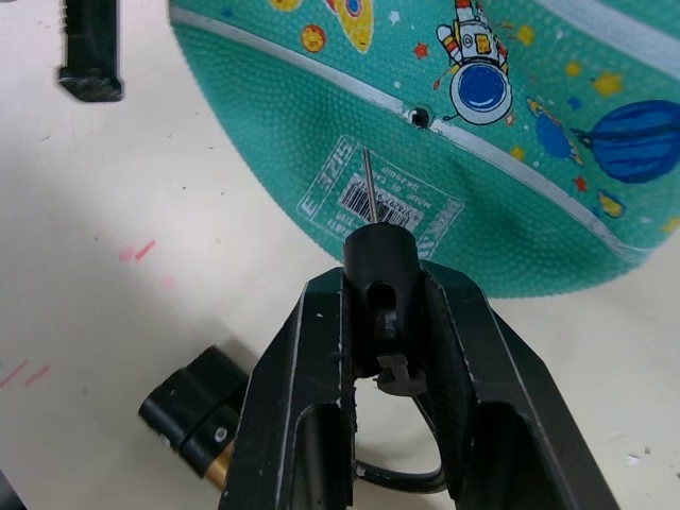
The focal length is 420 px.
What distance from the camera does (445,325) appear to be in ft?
0.236

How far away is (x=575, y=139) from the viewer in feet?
0.340

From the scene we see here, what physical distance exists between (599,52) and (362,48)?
0.226ft

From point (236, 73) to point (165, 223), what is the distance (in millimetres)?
115

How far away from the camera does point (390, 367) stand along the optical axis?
3.25 inches

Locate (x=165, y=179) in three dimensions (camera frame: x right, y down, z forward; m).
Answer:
(-0.099, -0.041, 0.229)

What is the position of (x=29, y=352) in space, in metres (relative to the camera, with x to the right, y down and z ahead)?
(-0.175, 0.056, 0.226)

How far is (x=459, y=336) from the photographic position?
6.7 centimetres

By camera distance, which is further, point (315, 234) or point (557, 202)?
point (315, 234)

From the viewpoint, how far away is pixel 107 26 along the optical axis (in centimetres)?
10.6

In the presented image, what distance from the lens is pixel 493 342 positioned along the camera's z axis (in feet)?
0.218

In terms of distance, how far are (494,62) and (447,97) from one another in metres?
0.016

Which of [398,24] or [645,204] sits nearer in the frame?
[645,204]

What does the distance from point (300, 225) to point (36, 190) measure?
0.187 meters

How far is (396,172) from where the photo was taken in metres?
0.138

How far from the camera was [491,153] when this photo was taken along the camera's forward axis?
0.411 ft
